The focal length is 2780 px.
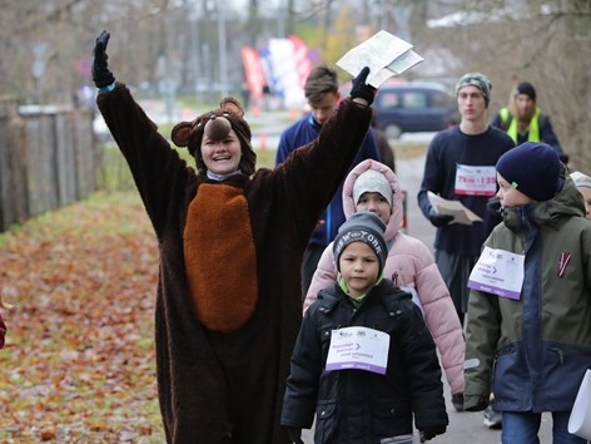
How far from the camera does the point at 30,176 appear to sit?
2054 inches

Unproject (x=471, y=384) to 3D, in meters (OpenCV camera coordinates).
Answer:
(0.73, 0.67, 11.49)

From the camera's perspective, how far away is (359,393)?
10.9 m

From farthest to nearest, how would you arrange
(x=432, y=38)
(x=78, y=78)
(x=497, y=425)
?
(x=78, y=78)
(x=432, y=38)
(x=497, y=425)

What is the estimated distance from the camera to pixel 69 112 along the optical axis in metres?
61.5

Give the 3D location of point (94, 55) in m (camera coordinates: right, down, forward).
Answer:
(-0.75, -0.62, 10.37)

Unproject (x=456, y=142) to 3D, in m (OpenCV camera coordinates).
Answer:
(1.03, -0.51, 17.74)

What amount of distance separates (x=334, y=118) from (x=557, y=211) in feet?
3.95

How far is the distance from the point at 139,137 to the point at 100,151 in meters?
57.8

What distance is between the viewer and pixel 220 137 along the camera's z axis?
10883 millimetres

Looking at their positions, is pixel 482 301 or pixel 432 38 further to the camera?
pixel 432 38

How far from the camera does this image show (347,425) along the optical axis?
10969 millimetres

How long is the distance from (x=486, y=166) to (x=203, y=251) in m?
6.98

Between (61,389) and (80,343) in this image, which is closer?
(61,389)

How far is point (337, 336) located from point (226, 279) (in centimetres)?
52

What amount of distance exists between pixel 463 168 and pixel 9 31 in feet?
126

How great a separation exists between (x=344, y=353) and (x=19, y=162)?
130 ft

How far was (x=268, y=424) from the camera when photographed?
10853mm

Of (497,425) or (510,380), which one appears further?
(497,425)

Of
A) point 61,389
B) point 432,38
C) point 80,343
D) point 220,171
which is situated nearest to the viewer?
point 220,171

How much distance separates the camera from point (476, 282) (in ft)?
38.0

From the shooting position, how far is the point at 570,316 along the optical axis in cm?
1121

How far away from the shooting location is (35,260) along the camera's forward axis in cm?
4092
